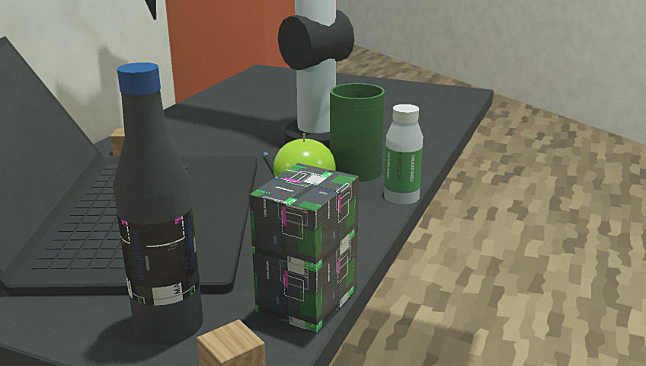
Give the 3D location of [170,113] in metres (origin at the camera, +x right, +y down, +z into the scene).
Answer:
(-0.259, -0.118, 1.123)

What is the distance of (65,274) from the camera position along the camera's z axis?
640 millimetres

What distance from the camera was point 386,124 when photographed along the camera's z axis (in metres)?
1.066

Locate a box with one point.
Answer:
(305, 245)

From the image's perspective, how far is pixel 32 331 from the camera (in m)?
0.579

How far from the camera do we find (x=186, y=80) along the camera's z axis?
2.885 metres

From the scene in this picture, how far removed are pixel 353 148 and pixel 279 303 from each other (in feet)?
1.022

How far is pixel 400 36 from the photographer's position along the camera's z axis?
4.393 meters

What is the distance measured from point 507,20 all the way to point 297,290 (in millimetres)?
3304

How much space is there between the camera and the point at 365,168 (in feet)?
2.811

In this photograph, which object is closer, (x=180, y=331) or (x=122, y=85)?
(x=122, y=85)

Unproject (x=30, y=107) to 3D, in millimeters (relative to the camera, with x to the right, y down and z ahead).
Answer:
(-358, -92, 812)

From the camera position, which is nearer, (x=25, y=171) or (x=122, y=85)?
(x=122, y=85)

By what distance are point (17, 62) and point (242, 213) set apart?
1.170 ft

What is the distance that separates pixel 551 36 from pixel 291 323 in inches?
122.46

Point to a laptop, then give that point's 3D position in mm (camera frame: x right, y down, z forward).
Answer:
(78,200), at (-291, 20, 790)

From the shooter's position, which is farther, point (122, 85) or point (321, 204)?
point (321, 204)

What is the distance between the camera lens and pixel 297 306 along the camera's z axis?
0.573 meters

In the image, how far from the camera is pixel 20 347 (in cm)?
55.9
